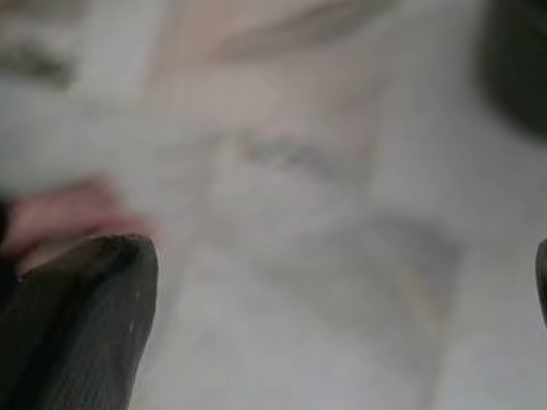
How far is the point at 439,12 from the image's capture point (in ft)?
2.593

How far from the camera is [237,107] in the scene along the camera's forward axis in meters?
0.808

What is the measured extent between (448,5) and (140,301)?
79.3cm

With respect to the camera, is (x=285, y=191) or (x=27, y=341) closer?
(x=27, y=341)

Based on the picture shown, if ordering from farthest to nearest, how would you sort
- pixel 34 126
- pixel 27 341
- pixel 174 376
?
pixel 34 126
pixel 174 376
pixel 27 341

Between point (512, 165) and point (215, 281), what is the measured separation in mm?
409

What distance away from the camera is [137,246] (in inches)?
3.72

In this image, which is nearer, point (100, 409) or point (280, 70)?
point (100, 409)

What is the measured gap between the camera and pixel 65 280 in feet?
0.255

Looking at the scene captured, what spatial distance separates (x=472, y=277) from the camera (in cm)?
71.4

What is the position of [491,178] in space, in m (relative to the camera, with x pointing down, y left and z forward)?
(-0.034, -0.280, 0.756)

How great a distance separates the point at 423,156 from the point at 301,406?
0.347m

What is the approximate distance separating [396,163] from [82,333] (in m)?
0.724

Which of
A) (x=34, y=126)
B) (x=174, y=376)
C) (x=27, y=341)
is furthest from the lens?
(x=34, y=126)

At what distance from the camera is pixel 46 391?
2.42 inches

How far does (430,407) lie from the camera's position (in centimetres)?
67.1

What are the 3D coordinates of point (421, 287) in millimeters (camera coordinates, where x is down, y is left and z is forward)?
(101, -180, 717)

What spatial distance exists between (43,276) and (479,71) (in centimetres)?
78.1

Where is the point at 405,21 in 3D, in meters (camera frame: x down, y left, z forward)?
(-0.246, -0.177, 0.795)

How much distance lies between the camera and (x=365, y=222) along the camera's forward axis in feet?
2.470

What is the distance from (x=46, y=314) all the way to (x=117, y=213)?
0.737 meters

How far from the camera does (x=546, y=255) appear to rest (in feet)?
0.320

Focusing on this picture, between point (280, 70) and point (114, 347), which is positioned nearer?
point (114, 347)
